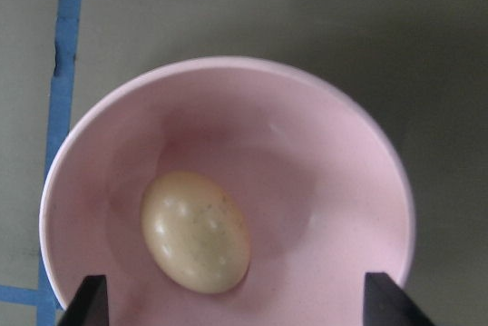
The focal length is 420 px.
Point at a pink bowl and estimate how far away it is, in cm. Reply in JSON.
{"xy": [311, 172], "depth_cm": 18.6}
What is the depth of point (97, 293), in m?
0.13
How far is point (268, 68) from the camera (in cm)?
13.4
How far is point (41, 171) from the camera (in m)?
0.21
